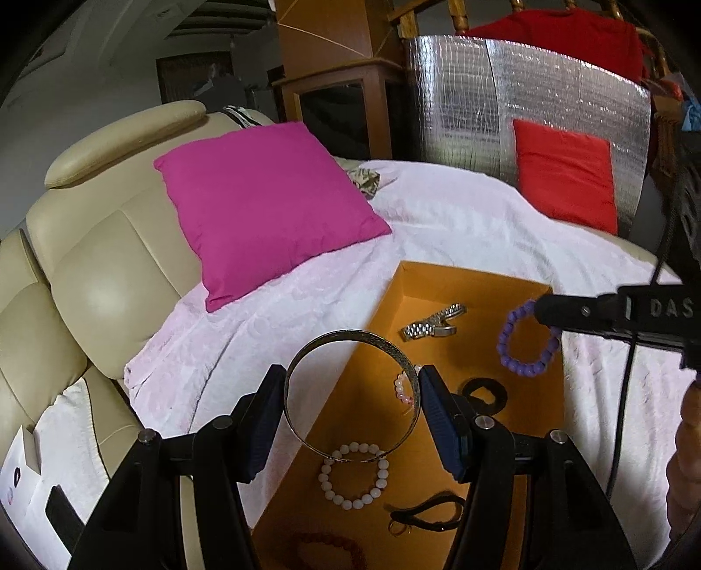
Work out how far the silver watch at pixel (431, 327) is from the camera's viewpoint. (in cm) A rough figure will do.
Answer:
30 centimeters.
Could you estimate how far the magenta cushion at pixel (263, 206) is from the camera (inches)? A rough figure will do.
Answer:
17 inches.
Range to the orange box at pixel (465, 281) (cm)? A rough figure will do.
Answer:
31 centimeters.
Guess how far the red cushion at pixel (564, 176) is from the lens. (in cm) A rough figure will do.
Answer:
58 centimeters.
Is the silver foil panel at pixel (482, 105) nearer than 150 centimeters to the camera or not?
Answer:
Yes.
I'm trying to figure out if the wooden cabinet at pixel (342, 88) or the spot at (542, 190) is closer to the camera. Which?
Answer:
The spot at (542, 190).
